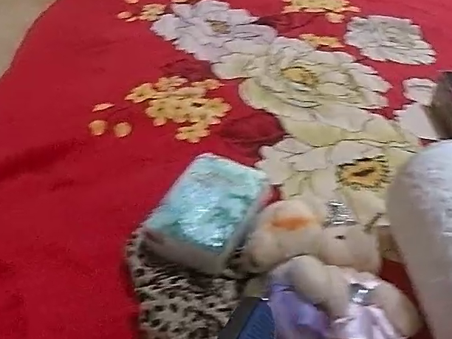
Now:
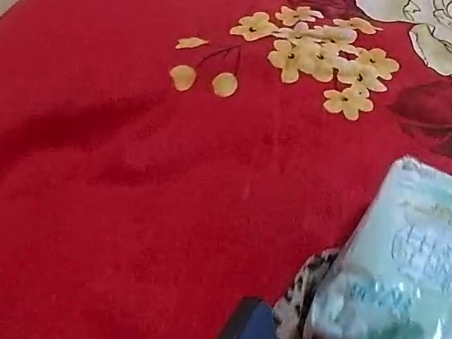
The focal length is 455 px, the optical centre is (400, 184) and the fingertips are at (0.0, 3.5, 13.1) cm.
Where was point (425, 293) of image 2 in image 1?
[193, 208]
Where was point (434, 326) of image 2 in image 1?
[193, 221]
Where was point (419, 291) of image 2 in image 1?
[189, 207]
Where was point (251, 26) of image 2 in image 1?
[139, 93]
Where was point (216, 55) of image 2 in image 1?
[117, 112]
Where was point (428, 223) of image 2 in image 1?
[204, 180]
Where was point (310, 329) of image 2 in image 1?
[143, 230]
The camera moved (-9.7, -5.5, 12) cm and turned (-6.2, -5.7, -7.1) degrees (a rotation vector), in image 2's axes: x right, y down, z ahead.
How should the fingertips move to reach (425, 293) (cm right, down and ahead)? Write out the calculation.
In image 1: (193, 208)
Lens distortion: too large to triangulate
Estimated depth ≈ 12.4 cm
Right of the camera = (x − centre x) × depth ÷ focal length = (425 − 400) × 12.4 ÷ 455 = 0.7 cm
Down from the camera = (y − centre y) × depth ÷ focal length = (293 − 184) × 12.4 ÷ 455 = 3.0 cm
Offset = (right, down, depth) − fingertips = (0.7, 3.0, 12.4) − (0.0, 3.5, 13.1) = (0.7, -0.5, -0.7) cm
If I closed now, would that point be between the fingertips? yes
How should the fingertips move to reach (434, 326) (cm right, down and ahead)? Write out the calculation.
In image 1: (193, 221)
Lens distortion: too large to triangulate
Estimated depth ≈ 11.8 cm
Right of the camera = (x − centre x) × depth ÷ focal length = (434 − 400) × 11.8 ÷ 455 = 0.9 cm
Down from the camera = (y − centre y) × depth ÷ focal length = (326 − 184) × 11.8 ÷ 455 = 3.7 cm
Offset = (right, down, depth) − fingertips = (0.9, 3.7, 11.8) − (0.0, 3.5, 13.1) = (0.9, 0.2, -1.3) cm
If I closed now, would that point be between the fingertips? yes
